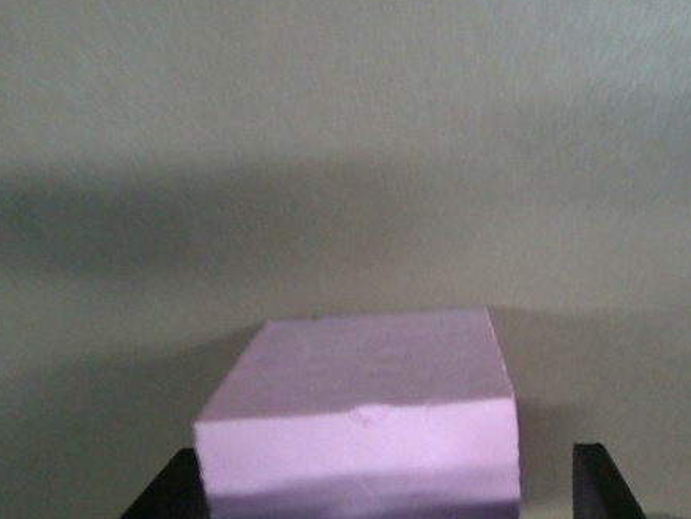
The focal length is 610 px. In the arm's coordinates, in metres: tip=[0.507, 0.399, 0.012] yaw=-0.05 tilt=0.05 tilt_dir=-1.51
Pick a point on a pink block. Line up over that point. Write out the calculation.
Pink block: at (363, 388)
Where the gripper would land: (395, 453)
Offset right in the picture ≈ -0.004 m
Offset up in the picture ≈ 0.032 m
Picture right, in the arm's axes = (cos(yaw), sin(yaw)) = (cos(-0.05), sin(-0.05)) = (0.999, -0.050)
Picture up, in the arm's axes = (-sin(yaw), cos(yaw)) = (0.050, 0.999)
Move = offset right * picture right + offset up * picture up = -0.004 * (0.999, -0.050) + 0.032 * (0.050, 0.999) = (-0.002, 0.032) m
New position = tip + move = (0.507, 0.399) + (-0.002, 0.032) = (0.505, 0.431) m
Length of the move = sqrt((-0.002)^2 + 0.032^2) = 0.032 m
Already lined up (within 0.02 m)? 0.032 >= 0.02, so no
